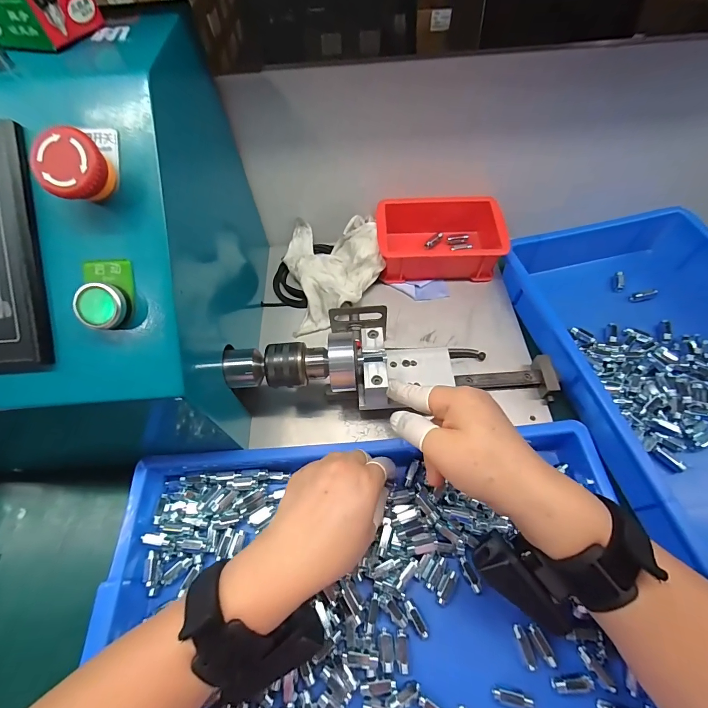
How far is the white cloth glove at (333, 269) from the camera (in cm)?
44.4
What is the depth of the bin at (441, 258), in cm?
45.3
